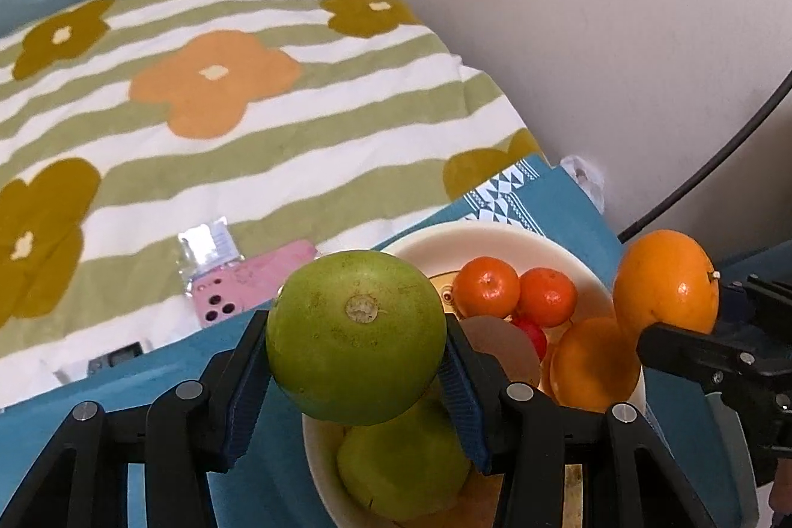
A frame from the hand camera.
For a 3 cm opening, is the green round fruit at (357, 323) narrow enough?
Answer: No.
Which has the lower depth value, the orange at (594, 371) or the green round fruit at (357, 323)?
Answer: green round fruit
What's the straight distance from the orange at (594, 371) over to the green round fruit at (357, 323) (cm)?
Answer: 14.6
